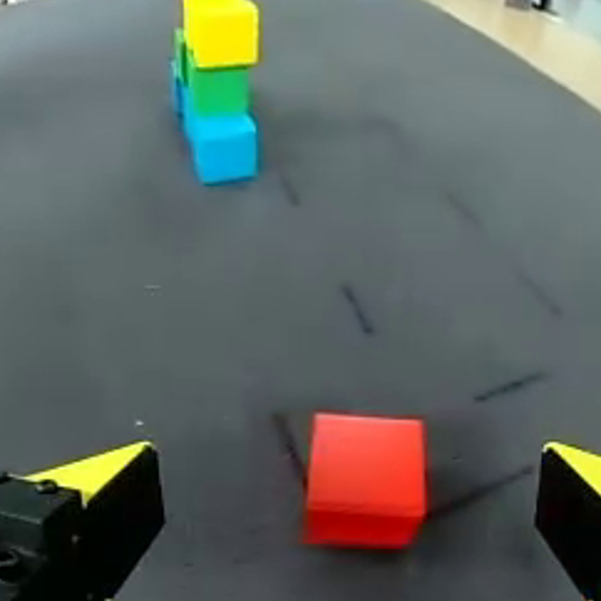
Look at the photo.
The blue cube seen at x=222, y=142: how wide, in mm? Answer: 34 mm
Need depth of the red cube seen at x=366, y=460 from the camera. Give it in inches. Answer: 5.1 in
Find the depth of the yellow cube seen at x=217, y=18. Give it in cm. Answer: 22.6 cm
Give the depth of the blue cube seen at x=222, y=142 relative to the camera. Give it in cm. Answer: 25.6 cm
